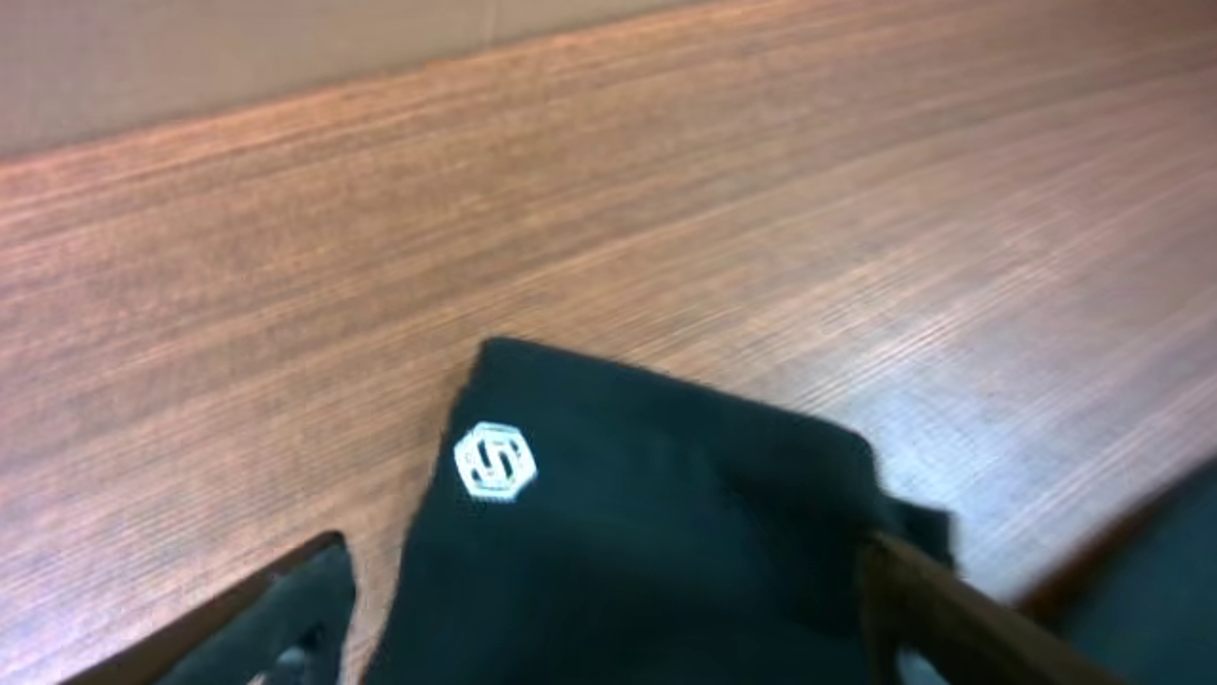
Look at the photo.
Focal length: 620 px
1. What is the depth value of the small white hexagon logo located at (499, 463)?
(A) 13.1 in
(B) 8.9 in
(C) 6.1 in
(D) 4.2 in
(C)
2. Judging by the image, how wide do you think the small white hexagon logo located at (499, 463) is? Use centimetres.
1.8 cm
